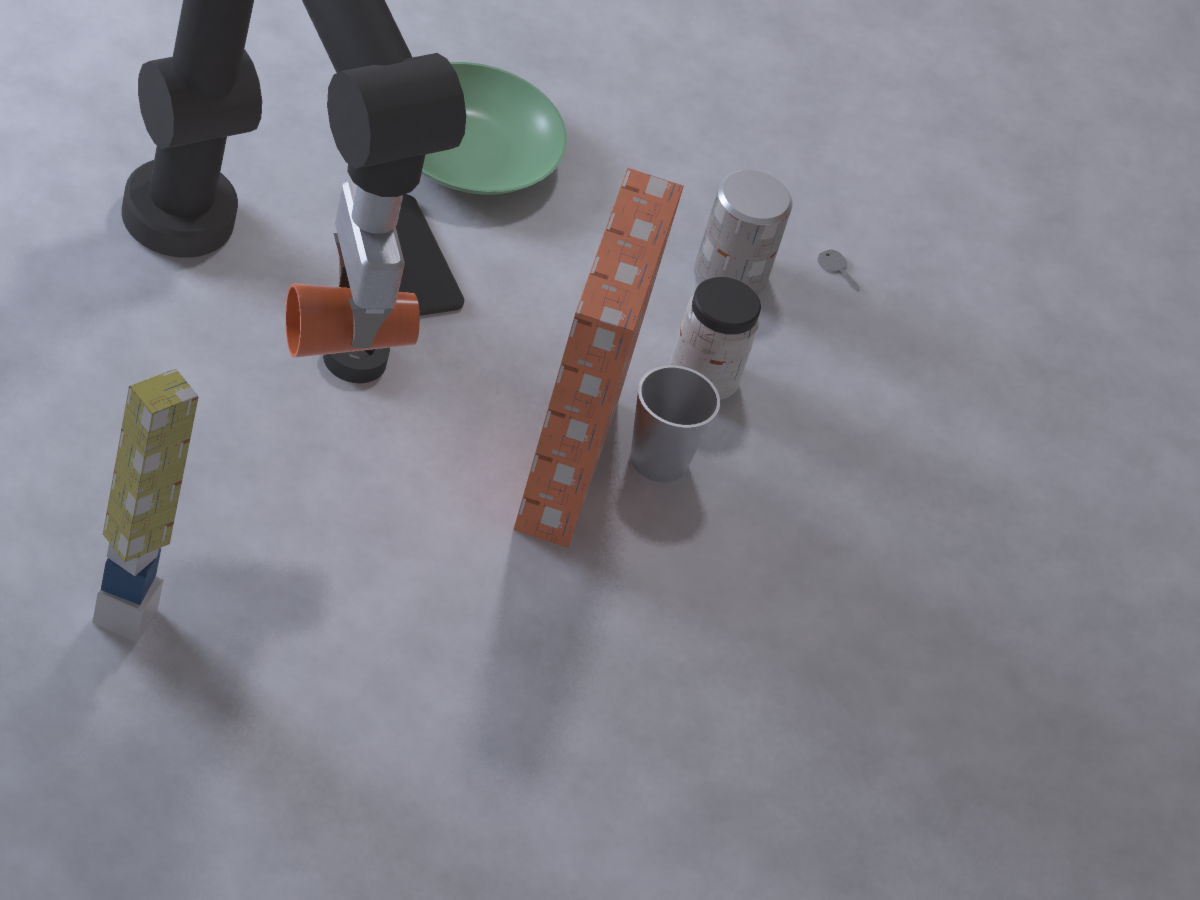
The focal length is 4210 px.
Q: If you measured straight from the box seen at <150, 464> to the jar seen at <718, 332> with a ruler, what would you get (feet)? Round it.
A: 2
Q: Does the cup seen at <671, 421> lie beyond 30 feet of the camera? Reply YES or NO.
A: NO.
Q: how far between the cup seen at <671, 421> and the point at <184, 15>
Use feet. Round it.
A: 2
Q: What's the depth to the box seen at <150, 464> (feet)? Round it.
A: 12
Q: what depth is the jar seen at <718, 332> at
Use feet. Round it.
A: 13
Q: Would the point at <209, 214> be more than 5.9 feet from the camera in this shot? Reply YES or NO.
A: YES.
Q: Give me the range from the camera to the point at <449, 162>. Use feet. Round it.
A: 14
